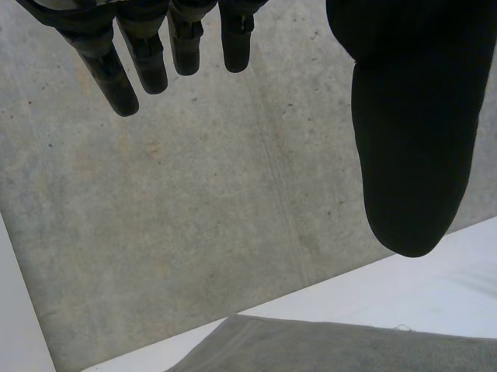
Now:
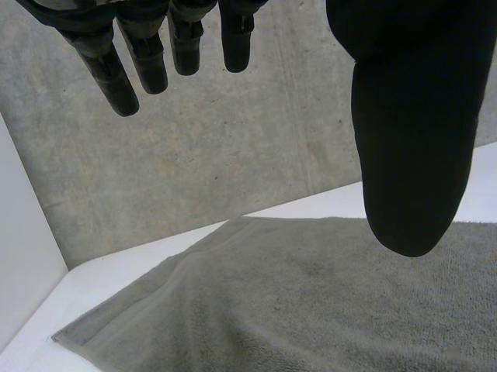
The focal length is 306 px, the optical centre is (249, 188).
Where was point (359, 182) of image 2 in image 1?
[354, 271]
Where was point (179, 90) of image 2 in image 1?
[174, 196]
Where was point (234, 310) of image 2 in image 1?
out of view
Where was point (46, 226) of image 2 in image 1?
[41, 338]
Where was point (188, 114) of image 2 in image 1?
[183, 217]
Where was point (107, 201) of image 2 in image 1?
[104, 306]
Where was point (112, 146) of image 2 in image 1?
[111, 251]
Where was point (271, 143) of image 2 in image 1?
[264, 239]
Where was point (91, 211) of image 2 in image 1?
[87, 318]
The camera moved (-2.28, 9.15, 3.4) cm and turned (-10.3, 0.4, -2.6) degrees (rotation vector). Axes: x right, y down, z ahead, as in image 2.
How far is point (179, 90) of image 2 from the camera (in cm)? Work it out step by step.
Same point in image 1: (174, 196)
Lens distortion: small
Corrected for the turn = (174, 196) rotated by (10.3, -0.4, 2.6) degrees = (172, 137)
Disparity in y = 137 - 90 = 47 px
Pixels from centre = 137 - 188 = -51 px
Depth = (focal length * move down - pixels from centre * move ahead) / disparity = (306 * 9.15 - (-51) * 3.4) / 47 = (2799.9 - (-173.4)) / 47 = 2973.3 / 47 = 63.3 cm
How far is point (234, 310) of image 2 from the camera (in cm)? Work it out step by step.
Same point in image 1: out of view, so can't triangulate
Depth by eye ~ 36.0 cm
